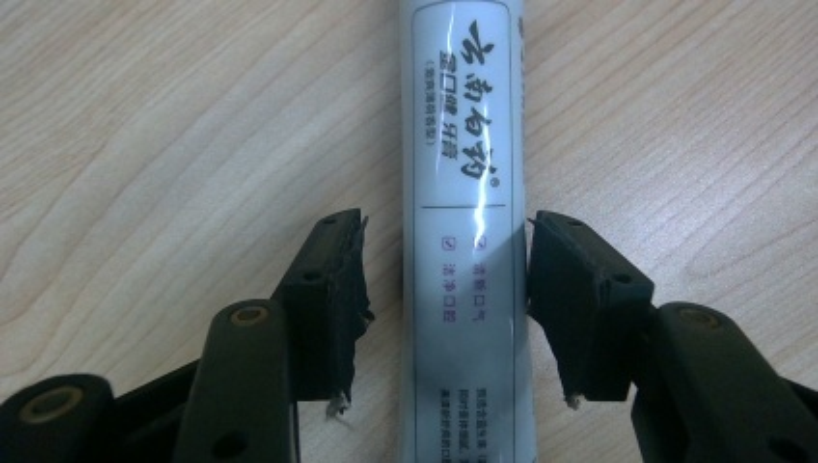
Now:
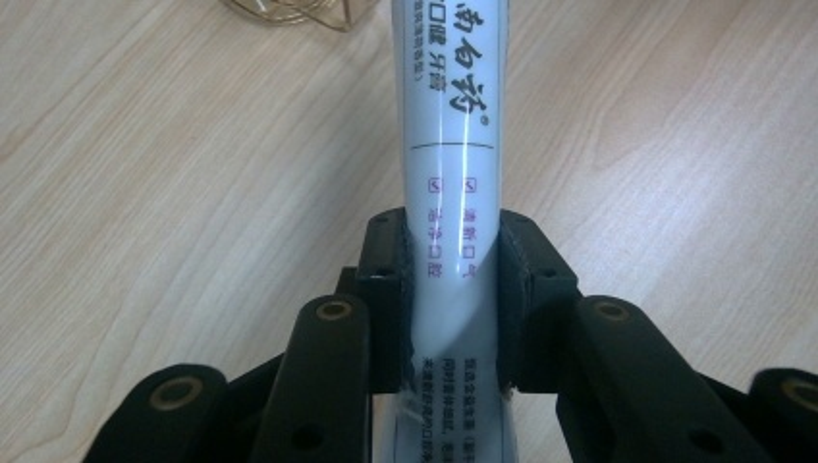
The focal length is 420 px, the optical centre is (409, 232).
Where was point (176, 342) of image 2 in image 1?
[173, 218]
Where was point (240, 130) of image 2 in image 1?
out of view
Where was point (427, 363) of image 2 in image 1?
moved
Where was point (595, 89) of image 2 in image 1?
out of view
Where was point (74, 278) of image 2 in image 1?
[45, 84]
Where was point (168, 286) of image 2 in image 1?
[180, 135]
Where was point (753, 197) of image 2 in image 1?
out of view
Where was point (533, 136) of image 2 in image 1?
[785, 69]
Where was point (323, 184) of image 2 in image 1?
hidden
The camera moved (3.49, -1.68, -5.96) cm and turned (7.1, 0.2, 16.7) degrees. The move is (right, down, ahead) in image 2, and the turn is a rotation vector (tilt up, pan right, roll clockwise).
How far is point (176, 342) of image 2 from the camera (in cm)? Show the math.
Same point in image 1: (173, 218)
Lens distortion: small
With the camera's turn undone = (173, 218) rotated by (-7.1, -0.2, -16.7) degrees = (181, 339)
Parallax in x = 181 - 176 = 5 px, too small to triangulate
Depth by eye: about 18.2 cm
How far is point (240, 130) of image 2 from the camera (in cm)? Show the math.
Same point in image 1: out of view, so can't triangulate
Depth by eye: about 19.0 cm
